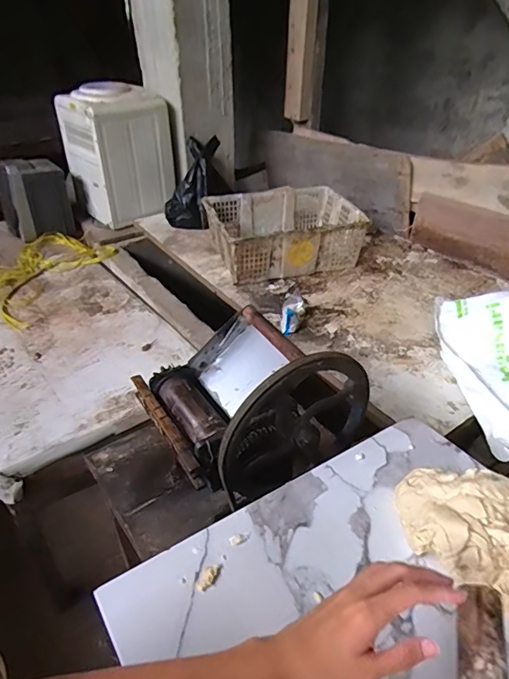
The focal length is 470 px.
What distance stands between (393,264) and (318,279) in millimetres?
284

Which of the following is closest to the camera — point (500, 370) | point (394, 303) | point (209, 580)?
point (209, 580)

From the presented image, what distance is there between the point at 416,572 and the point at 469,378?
70.7cm

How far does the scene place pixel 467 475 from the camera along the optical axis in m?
0.53

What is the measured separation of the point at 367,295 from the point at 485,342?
440 millimetres

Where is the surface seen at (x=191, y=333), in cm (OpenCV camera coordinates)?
(-17.5, -1.4, 130.8)

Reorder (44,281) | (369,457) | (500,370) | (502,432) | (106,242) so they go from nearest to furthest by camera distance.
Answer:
(369,457) < (502,432) < (500,370) < (44,281) < (106,242)

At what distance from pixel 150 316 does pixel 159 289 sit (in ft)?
0.49

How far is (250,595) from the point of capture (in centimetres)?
47.9

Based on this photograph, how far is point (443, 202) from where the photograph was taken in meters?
1.61

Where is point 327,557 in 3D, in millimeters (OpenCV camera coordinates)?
(82, 246, 510)

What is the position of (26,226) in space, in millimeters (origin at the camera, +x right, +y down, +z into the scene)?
(-830, -410, 1738)

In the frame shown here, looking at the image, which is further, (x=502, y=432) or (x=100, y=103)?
(x=100, y=103)

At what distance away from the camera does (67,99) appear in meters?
1.75

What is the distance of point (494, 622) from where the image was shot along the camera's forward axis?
0.35 meters

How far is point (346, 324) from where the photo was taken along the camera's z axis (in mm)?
1297

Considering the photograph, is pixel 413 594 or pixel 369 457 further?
pixel 369 457

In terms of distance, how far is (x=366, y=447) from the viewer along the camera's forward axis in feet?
2.14

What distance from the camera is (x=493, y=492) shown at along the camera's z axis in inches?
19.77

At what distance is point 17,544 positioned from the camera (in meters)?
1.32

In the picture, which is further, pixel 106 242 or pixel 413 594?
pixel 106 242

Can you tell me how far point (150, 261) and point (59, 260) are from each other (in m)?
0.33

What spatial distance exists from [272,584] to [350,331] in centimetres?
86.6
